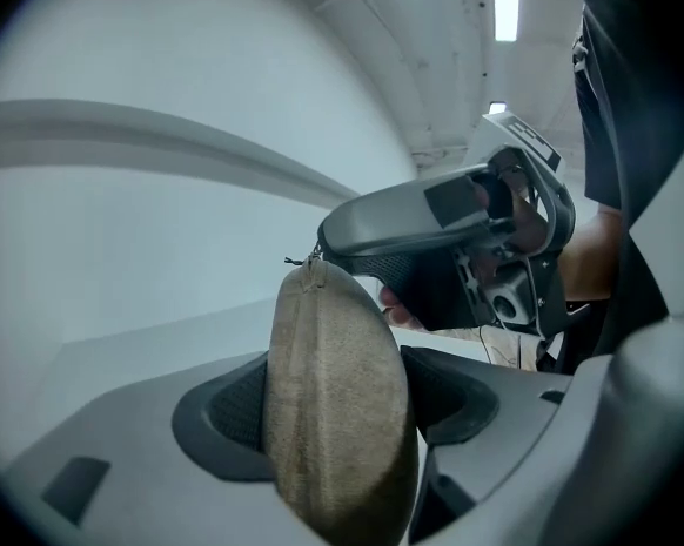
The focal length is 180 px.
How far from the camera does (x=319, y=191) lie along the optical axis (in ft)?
4.09

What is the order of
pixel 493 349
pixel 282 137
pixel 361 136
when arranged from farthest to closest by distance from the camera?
pixel 361 136, pixel 282 137, pixel 493 349

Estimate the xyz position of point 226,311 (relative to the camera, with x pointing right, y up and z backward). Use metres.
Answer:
(-0.536, -0.187, -0.733)

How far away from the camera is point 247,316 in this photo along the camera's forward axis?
0.71m

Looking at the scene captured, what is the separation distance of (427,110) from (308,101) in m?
2.49

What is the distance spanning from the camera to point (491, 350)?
0.45m

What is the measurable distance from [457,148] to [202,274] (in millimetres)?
4761

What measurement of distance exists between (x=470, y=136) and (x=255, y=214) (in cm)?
411.1

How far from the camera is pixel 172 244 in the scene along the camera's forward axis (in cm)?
53.4

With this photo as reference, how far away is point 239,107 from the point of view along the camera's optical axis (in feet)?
1.69

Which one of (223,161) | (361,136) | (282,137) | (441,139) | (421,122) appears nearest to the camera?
(223,161)

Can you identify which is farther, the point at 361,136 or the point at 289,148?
the point at 361,136

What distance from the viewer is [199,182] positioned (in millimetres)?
581

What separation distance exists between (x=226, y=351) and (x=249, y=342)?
0.08m

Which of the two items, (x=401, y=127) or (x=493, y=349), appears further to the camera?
(x=401, y=127)

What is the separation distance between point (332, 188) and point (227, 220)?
33.92 inches

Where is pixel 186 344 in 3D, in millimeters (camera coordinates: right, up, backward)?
(-492, -238, -438)

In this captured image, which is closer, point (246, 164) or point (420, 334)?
point (420, 334)

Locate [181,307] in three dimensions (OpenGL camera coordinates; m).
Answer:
(-0.670, -0.154, -0.588)

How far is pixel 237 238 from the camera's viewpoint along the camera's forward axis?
78.5 cm

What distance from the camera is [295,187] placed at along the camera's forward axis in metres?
1.05

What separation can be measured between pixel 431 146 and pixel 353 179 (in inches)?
123.96

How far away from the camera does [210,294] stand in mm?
698
